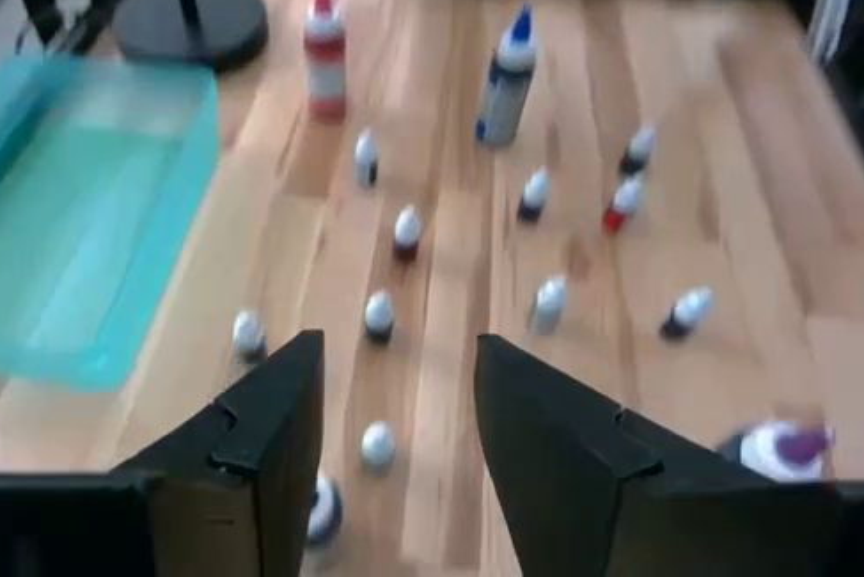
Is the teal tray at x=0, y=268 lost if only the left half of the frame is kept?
no
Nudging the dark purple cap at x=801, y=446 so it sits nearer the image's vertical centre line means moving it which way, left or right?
left
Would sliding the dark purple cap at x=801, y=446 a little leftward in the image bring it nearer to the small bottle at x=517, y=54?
yes
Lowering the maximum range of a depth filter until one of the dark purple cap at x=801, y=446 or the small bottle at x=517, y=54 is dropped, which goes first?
the small bottle
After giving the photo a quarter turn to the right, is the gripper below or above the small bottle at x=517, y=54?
above
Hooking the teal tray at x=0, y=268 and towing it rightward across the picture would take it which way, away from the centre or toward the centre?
toward the centre
